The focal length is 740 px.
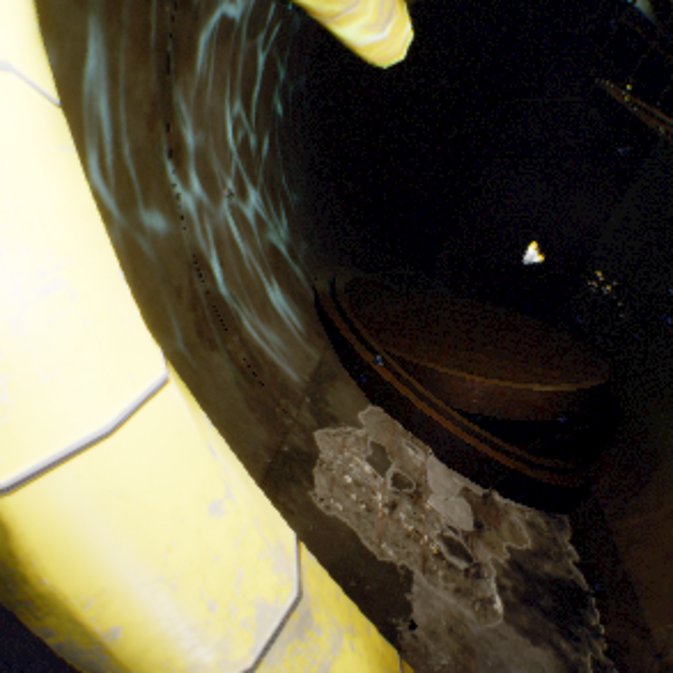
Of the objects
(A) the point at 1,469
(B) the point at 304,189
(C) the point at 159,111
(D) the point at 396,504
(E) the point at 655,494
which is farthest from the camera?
(B) the point at 304,189

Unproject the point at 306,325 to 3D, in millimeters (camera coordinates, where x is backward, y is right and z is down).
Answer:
(-5598, -193, -54)

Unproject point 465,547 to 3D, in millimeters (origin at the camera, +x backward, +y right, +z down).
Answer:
(-4454, 821, 1346)

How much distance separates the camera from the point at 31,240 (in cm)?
103

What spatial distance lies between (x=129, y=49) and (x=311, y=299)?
2889 millimetres

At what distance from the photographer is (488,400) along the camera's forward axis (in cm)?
547

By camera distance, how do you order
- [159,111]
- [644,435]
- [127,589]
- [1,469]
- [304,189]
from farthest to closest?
1. [304,189]
2. [644,435]
3. [159,111]
4. [127,589]
5. [1,469]

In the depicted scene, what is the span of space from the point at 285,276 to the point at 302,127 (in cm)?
249

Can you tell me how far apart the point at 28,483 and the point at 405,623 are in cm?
281

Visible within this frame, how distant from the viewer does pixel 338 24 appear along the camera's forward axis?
3.93 meters

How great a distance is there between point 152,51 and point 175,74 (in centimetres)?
33

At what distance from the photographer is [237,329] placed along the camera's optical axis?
14.4ft

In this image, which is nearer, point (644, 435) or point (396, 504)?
point (396, 504)

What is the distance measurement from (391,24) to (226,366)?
2131 millimetres

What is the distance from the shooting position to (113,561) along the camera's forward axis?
3.59 ft

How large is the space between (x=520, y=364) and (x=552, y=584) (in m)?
2.04

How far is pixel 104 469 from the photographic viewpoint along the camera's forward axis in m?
1.07

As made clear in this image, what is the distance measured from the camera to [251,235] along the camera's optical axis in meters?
5.29

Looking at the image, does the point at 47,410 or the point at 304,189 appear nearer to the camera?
the point at 47,410

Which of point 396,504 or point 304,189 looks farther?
point 304,189

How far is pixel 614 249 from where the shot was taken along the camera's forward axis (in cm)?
1093

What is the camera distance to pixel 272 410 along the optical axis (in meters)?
4.22

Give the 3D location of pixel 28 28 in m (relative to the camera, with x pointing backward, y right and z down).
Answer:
(-1.20, -0.44, -0.44)
